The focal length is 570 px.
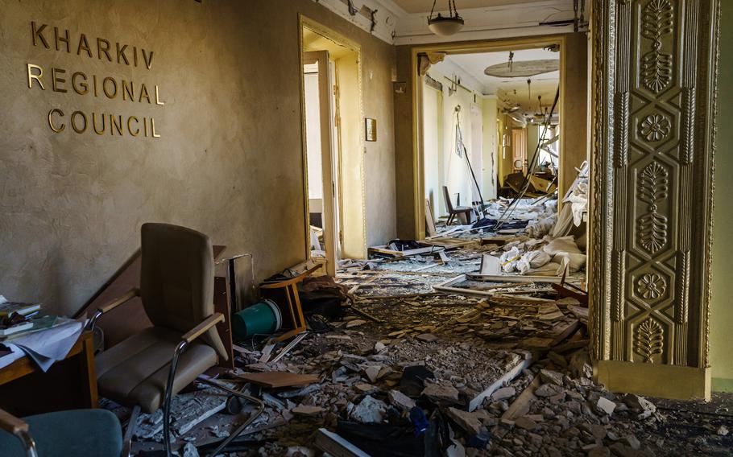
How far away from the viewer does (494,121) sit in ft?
57.9

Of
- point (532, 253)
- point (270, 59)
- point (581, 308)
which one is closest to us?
point (581, 308)

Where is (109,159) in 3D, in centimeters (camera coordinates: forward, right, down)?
(363, -164, -44)

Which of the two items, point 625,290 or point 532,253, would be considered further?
point 532,253

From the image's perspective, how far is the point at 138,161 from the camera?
3.87 m

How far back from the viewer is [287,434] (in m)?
2.92

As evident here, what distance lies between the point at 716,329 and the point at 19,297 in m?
3.89

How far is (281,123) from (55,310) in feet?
9.83

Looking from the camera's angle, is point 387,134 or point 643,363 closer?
point 643,363

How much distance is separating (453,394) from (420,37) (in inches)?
272

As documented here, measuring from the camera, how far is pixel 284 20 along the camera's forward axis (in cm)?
572

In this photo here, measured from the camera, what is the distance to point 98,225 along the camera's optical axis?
3547 millimetres

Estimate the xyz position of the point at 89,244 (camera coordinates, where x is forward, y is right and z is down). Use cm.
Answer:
(349, -170, 10)

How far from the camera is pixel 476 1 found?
8.18m

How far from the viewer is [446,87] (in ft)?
42.4

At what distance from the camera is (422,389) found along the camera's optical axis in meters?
3.30

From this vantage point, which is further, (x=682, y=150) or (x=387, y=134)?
(x=387, y=134)

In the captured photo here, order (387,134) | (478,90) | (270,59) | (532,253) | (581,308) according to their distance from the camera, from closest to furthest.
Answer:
1. (581,308)
2. (270,59)
3. (532,253)
4. (387,134)
5. (478,90)

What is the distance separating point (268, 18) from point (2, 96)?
2957 mm

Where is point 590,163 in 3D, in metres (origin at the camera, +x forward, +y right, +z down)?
(4.17, 1.64, -0.48)

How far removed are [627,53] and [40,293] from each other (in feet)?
11.4

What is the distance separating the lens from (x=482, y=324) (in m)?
4.58

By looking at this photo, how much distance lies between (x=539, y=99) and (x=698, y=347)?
18974 mm
